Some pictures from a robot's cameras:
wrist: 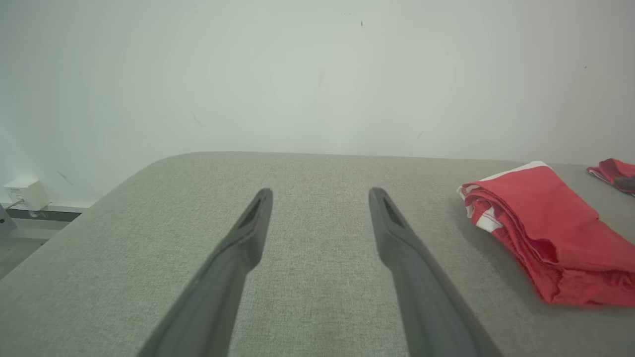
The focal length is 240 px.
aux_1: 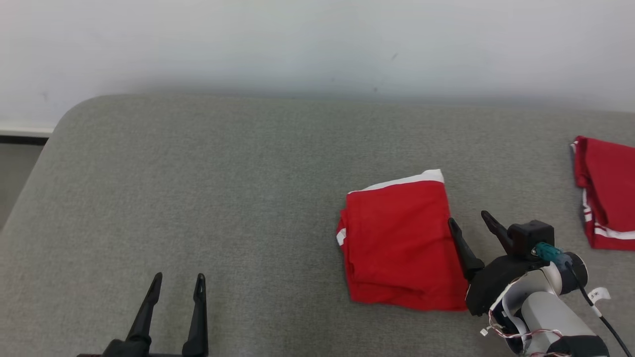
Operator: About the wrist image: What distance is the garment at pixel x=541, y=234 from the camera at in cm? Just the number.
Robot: 21.2
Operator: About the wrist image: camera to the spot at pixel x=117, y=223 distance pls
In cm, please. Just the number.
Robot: 29.1
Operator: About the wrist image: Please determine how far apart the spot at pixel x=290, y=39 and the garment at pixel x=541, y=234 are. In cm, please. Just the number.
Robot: 55.7
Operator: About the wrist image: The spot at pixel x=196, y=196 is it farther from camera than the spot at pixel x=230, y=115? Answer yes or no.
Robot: No
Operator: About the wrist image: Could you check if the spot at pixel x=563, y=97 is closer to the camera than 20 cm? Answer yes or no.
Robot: No
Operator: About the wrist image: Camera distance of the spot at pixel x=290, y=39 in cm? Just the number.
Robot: 52.8
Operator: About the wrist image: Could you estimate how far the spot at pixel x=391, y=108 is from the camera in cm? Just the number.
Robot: 59.8
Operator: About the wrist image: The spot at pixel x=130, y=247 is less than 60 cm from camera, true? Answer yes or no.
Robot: Yes
